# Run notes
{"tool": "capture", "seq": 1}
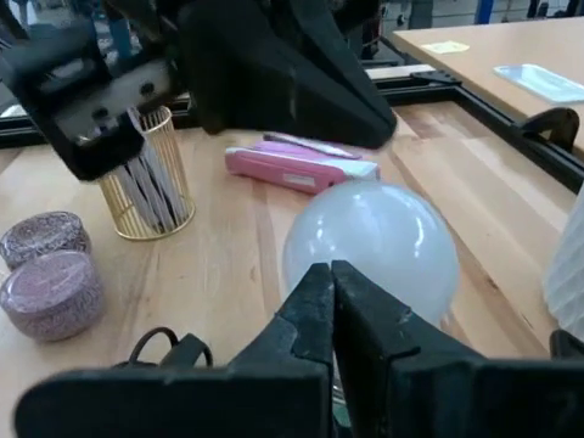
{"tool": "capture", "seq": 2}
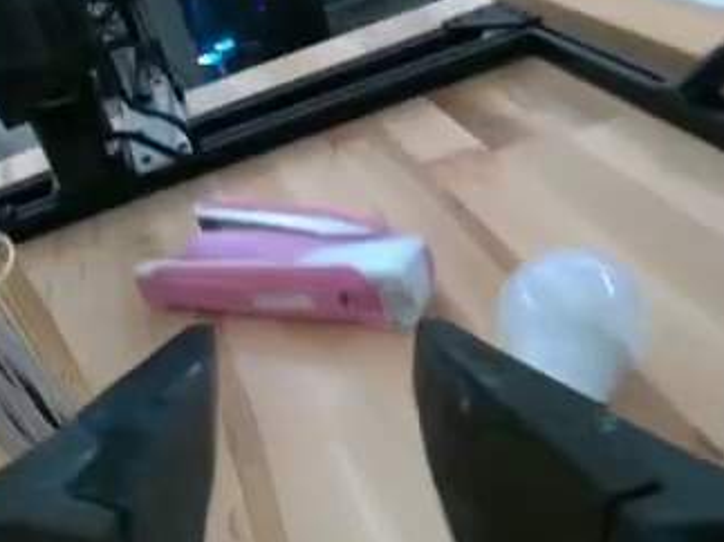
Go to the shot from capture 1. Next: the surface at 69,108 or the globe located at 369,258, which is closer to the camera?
globe located at 369,258
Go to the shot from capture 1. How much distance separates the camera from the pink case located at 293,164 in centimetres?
40
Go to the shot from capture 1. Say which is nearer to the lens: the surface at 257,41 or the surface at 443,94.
surface at 257,41
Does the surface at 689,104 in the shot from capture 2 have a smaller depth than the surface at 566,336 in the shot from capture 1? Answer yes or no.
no
